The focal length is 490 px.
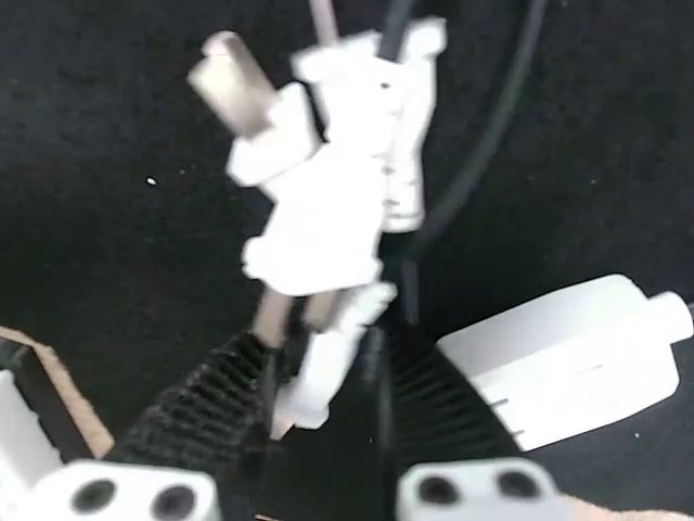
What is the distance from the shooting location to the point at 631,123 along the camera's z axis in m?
0.100

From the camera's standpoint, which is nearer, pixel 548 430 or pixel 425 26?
pixel 425 26

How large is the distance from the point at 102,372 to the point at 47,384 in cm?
1.6

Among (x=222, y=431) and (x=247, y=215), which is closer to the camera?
(x=222, y=431)

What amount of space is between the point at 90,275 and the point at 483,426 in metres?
0.095

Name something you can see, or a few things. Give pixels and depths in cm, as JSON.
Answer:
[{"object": "metal prong", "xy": [233, 81], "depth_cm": 8.7}, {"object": "held plug", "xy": [316, 217], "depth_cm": 8.9}]

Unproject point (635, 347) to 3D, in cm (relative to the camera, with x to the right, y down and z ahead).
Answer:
(6.3, 2.0, 10.5)

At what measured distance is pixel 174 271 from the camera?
11.9 cm

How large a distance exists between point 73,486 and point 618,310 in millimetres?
108

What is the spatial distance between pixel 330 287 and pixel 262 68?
44 mm

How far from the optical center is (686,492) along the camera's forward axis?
16.2 cm

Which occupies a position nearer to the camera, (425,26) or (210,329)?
(425,26)

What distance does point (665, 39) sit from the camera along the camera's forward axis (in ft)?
0.302

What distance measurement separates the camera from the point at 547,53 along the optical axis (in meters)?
0.094

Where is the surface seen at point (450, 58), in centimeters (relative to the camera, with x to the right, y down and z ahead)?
(2.1, -3.7, 9.4)

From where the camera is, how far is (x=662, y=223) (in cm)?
11.1

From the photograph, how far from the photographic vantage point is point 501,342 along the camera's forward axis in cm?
11.4

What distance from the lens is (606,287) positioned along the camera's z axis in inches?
4.53
